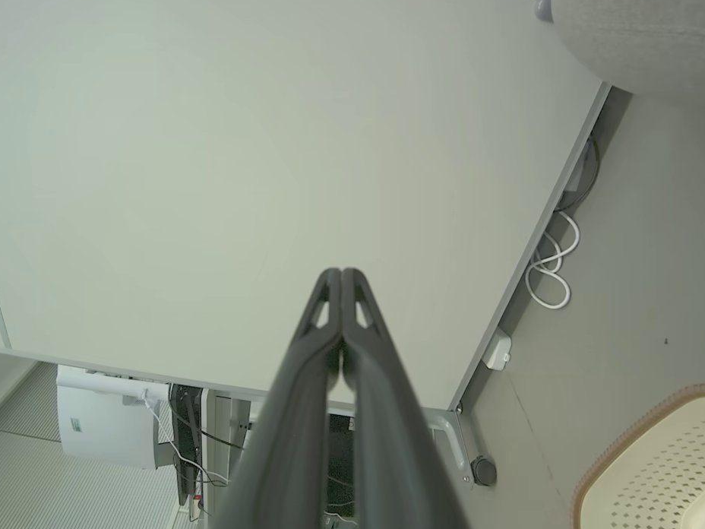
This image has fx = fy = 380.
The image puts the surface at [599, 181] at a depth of 72.0 cm.
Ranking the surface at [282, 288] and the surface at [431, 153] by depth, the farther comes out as the surface at [282, 288].
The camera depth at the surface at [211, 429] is 114.5 cm.
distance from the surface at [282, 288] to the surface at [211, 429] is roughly 62.2 cm
